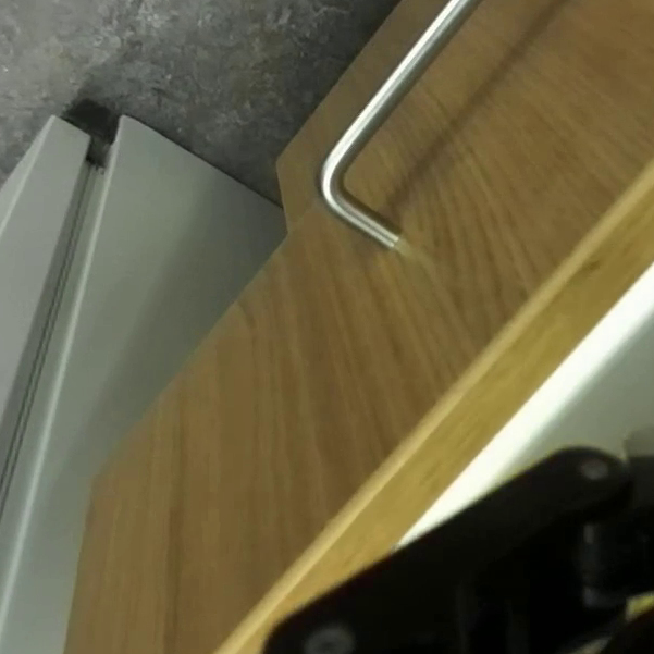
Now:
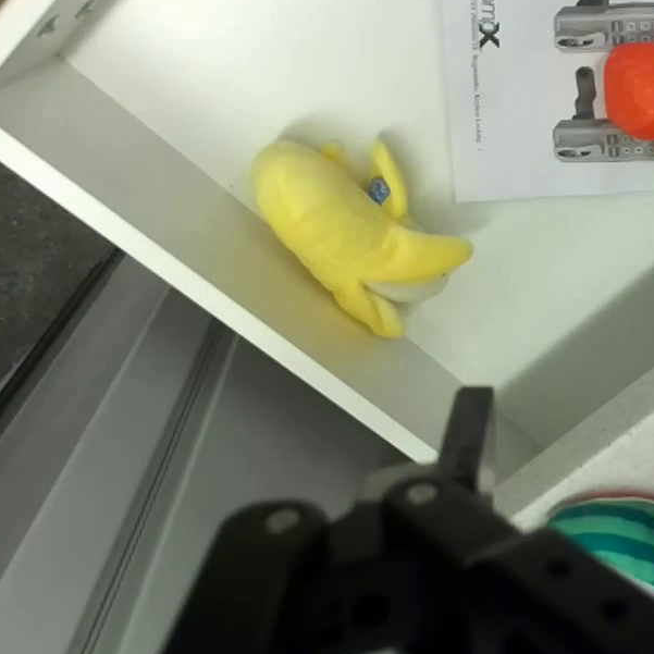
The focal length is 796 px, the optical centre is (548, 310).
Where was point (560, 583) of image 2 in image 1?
on the gripper
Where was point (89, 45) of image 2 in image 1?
out of view
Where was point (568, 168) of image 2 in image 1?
hidden
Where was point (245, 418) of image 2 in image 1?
out of view
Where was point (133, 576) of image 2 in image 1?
out of view
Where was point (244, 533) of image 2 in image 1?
on the gripper
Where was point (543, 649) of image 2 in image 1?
on the gripper
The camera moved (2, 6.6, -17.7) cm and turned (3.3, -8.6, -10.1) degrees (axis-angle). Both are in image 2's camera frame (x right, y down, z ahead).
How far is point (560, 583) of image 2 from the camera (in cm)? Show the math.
Match in image 1: it moves with the camera, so can't triangulate
Depth by eye ≈ 8.9 cm
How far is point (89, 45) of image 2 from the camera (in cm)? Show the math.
Match in image 1: out of view, so can't triangulate
Depth by eye ≈ 41.3 cm
